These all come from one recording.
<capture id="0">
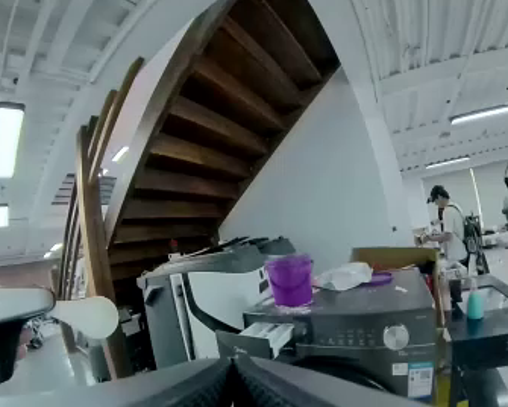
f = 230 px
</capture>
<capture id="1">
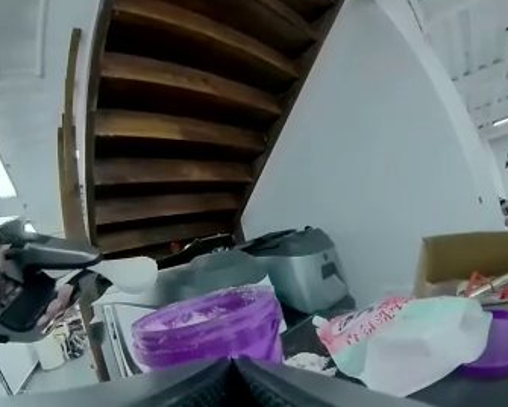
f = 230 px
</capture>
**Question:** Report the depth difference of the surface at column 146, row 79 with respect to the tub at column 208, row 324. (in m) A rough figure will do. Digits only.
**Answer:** 0.8

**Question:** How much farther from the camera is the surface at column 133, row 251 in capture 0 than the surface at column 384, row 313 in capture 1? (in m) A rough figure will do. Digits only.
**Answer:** 1.6

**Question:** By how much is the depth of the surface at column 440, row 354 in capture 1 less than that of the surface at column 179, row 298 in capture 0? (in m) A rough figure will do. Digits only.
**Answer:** 0.8

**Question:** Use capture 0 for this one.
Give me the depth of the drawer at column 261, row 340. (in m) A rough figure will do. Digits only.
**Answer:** 0.6

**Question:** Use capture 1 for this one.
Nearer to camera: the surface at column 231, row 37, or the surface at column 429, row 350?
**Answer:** surface at column 429, row 350

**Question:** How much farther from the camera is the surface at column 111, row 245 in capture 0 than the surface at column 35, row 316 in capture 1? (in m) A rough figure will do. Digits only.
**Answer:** 1.5

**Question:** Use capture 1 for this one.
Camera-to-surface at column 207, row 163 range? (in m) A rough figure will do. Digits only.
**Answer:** 1.6

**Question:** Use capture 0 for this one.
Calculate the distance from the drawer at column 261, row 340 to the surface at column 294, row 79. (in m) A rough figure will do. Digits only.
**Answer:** 2.1

